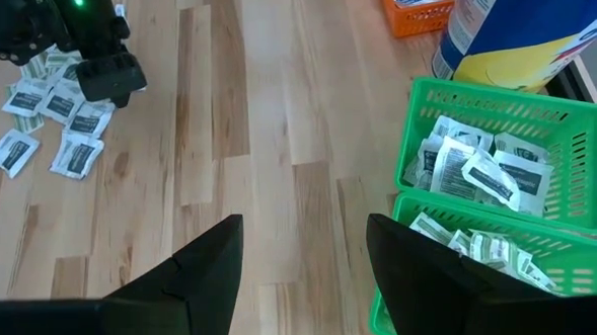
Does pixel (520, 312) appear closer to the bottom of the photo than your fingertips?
Yes.
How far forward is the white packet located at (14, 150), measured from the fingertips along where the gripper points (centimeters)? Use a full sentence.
To be level with the white packet located at (14, 150), the gripper must still advance 28.9 cm.
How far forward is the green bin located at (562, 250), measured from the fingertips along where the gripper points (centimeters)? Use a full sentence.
To be level with the green bin located at (562, 250), the gripper must still advance 12.3 cm.
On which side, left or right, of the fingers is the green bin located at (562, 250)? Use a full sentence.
From the hand's current position, the green bin located at (562, 250) is to the right.
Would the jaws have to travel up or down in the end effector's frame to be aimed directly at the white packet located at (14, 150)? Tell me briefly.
Shift down.
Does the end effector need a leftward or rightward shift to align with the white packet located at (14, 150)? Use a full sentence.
The white packet located at (14, 150) lies to the gripper's left.
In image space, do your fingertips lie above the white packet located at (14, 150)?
No.
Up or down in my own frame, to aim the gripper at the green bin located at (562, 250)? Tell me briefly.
Shift down.
